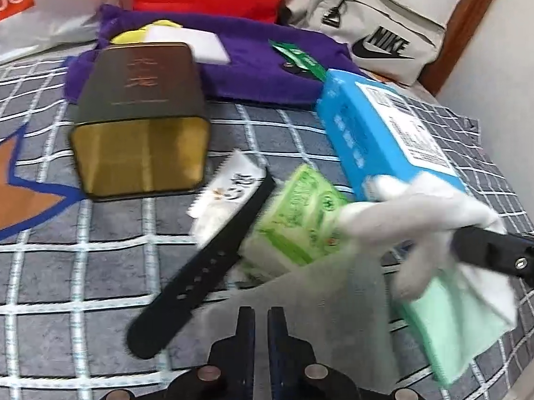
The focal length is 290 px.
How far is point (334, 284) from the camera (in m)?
0.163
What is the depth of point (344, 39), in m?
0.390
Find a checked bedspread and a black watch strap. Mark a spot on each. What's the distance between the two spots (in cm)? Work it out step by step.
Checked bedspread: pixel (27, 292), depth ≈ 12.1 cm
Black watch strap: pixel (202, 267), depth ≈ 14.7 cm
Offset across the image ≈ 9.9 cm
Depth offset = 14.7 − 12.1 = 2.6 cm
Straight-line distance = √(offset across the image² + depth offset²) = √(9.9² + 2.6²) = 10.2 cm
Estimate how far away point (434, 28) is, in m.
0.395
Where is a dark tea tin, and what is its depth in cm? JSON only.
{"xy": [143, 115], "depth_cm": 13.0}
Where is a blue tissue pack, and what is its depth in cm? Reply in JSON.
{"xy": [387, 134], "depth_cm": 19.8}
